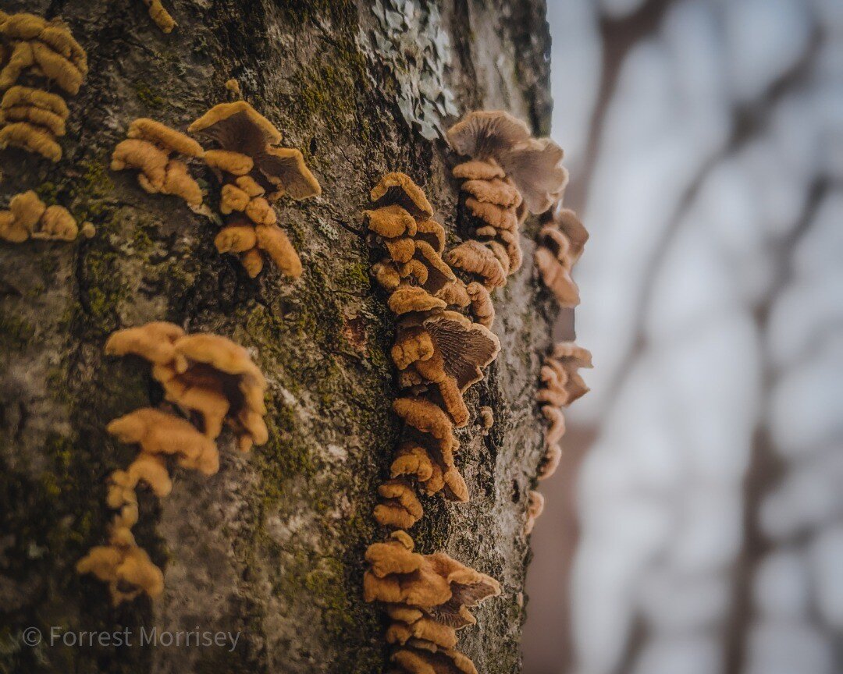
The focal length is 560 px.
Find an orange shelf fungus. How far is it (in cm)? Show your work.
Location: (428, 429)
Opposite edges: (407, 176), (428, 672)
Apparent span = √((428 - 407)² + (672 - 176)²) = 496 px
Physical span ≈ 10.2 cm
Depth = focal length × physical span / apparent span = 560 × 10.2 / 496 = 11.5 cm
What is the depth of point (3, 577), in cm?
8.0
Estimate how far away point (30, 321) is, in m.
0.09
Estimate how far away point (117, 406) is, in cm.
9.0
